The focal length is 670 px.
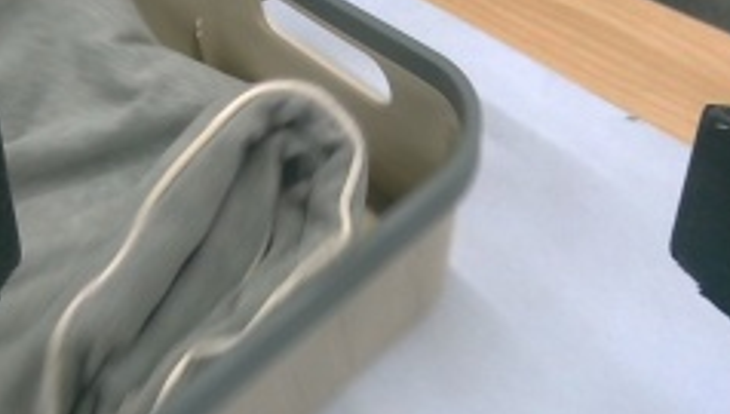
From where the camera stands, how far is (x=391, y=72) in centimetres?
23.1

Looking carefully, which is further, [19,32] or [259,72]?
[259,72]

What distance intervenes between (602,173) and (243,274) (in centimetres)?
16.4

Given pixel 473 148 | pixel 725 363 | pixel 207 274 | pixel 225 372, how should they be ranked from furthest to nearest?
1. pixel 725 363
2. pixel 207 274
3. pixel 473 148
4. pixel 225 372

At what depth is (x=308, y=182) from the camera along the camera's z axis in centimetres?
21.8

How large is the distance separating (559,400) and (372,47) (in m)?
0.135

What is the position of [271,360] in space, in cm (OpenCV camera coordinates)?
(-2.3, 3.7, 16.4)

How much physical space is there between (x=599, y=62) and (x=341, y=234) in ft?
0.738

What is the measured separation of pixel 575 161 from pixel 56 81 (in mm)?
220

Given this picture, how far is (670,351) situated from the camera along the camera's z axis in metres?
0.247

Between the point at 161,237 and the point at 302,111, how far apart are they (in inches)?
2.39

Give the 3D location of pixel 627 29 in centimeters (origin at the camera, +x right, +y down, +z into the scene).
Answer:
(14.4, -9.9, 37.7)

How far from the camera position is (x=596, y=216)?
28.2 cm

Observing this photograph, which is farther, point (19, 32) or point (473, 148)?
point (19, 32)

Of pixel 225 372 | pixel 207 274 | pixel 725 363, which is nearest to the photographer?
pixel 225 372

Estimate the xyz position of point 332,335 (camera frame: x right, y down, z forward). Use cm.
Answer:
(-1.1, 3.9, 21.1)

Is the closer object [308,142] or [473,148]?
[473,148]

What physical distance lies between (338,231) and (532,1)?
0.848 ft

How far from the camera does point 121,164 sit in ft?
0.812

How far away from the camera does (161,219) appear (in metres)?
0.207

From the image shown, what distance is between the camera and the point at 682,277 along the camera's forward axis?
0.863ft

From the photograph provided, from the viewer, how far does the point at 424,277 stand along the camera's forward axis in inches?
9.33

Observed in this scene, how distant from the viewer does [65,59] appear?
0.817 ft
